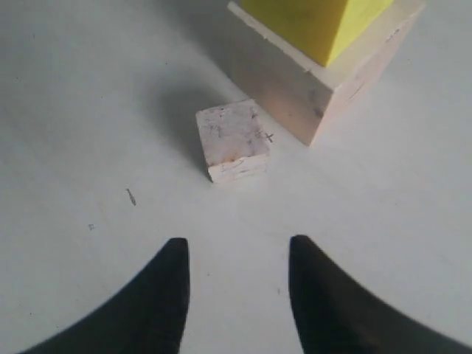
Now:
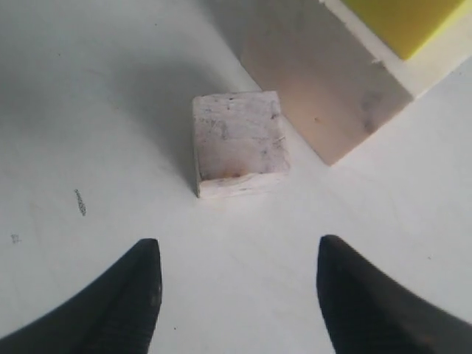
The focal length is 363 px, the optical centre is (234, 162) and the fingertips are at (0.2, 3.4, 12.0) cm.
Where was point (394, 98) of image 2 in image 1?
[324, 92]
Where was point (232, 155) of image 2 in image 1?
[227, 147]
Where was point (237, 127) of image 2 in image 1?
[228, 127]
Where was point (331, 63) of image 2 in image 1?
[283, 74]
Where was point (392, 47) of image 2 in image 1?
[315, 60]
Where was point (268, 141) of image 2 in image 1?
[251, 134]
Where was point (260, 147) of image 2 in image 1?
[246, 138]
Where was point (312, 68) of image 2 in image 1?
[274, 78]
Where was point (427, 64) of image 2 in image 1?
[342, 66]
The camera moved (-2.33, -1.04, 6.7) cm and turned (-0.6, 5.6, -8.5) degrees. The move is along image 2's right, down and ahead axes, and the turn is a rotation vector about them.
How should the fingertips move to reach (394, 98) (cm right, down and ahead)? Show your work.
In image 1: (324, 92)
Lens distortion: small
With the camera's turn undone = (324, 92) rotated by (0.6, -5.6, 8.5) degrees = (297, 101)
Shift in x = 297 - 394 = -97 px
Pixels from centre = 297 - 234 = 63 px
Depth = (focal length * move right - pixels from centre * move ahead) / shift = (363 * (-2.33) - 63 * 6.7) / (-97) = (-845.79 - 422.1) / (-97) = -1267.89 / (-97) = 13.1 cm
Right of the camera = (x - centre x) * depth / focal length = (394 - 234) * 13.1 / 363 = 5.8 cm
Down from the camera = (y - centre y) * depth / focal length = (98 - 162) * 13.1 / 363 = -2.3 cm
Offset = (right, down, depth) - fingertips = (5.8, -2.3, 13.1) - (0.2, 3.4, 12.0) = (5.6, -5.7, 1.1) cm
Would the fingertips close on that exact spot? no
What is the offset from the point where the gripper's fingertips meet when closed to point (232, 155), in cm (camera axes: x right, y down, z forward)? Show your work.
In image 1: (227, 147)
Lens distortion: small
With the camera's turn undone = (227, 147) rotated by (0.6, -5.6, 8.5) degrees = (194, 140)
Shift in x = 194 - 232 = -38 px
Pixels from centre = 194 - 234 = -40 px
Depth = (focal length * move right - pixels from centre * move ahead) / shift = (363 * (-2.33) - (-40) * 6.7) / (-38) = (-845.79 - (-268)) / (-38) = -577.79 / (-38) = 15.2 cm
Right of the camera = (x - centre x) * depth / focal length = (232 - 234) * 15.2 / 363 = -0.1 cm
Down from the camera = (y - centre y) * depth / focal length = (155 - 162) * 15.2 / 363 = -0.3 cm
Offset = (right, down, depth) - fingertips = (-0.1, -0.3, 15.2) - (0.2, 3.4, 12.0) = (-0.3, -3.7, 3.2) cm
Would the fingertips close on that exact spot? no
